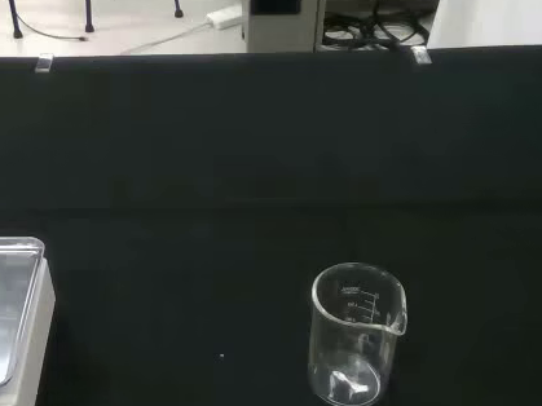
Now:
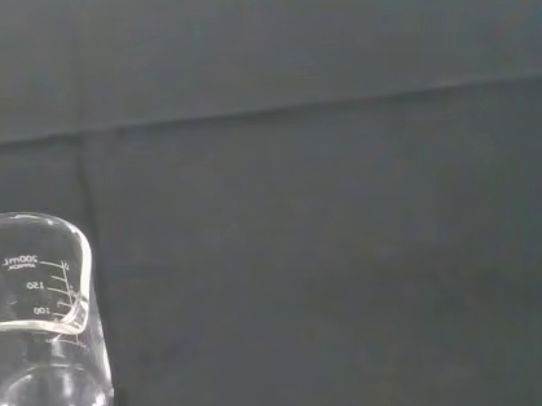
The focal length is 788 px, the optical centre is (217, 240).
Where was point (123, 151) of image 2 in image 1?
[376, 218]
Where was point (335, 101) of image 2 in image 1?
[526, 197]
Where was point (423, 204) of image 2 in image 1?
out of view
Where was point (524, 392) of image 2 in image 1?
out of view
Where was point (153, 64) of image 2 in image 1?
[390, 153]
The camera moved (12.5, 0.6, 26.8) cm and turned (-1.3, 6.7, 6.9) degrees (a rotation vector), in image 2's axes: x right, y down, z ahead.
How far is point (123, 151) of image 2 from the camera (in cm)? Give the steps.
In image 1: (376, 218)
Lens distortion: small
With the camera's turn undone = (376, 218) rotated by (1.3, -6.7, -6.9) degrees = (277, 187)
Disparity in x = 277 − 123 = 154 px
Pixels from centre = 277 − 217 = 60 px
Depth = (focal length × move right − pixels from centre × move ahead) ÷ disparity = (788 × 12.5 − 60 × 26.8) ÷ 154 = (9850 − 1608) ÷ 154 = 8242 ÷ 154 = 53.5 cm
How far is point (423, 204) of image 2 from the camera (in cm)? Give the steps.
In image 1: out of view, so can't triangulate
Depth by eye ≈ 49.2 cm
